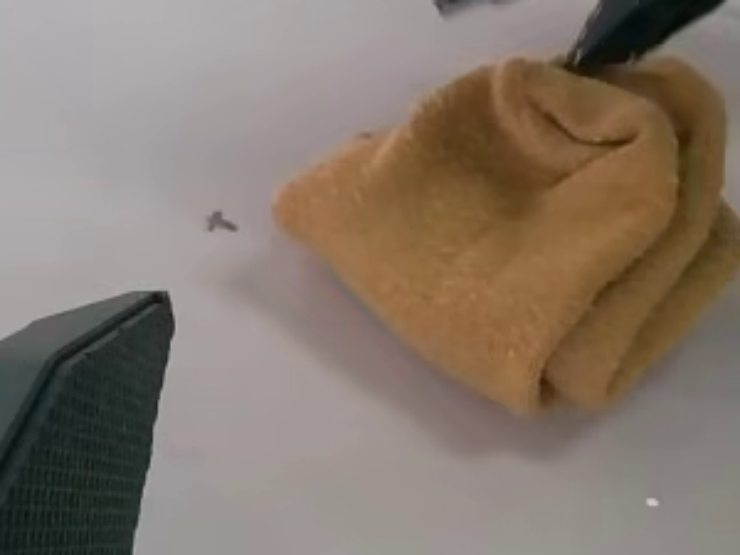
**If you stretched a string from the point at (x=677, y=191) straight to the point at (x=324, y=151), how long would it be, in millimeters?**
98

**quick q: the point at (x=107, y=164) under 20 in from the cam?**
Yes.

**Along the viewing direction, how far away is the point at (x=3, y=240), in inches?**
9.1

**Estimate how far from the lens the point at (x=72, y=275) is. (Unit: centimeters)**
22.7

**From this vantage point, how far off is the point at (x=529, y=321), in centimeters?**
21.2

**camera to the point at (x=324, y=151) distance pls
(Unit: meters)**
0.271

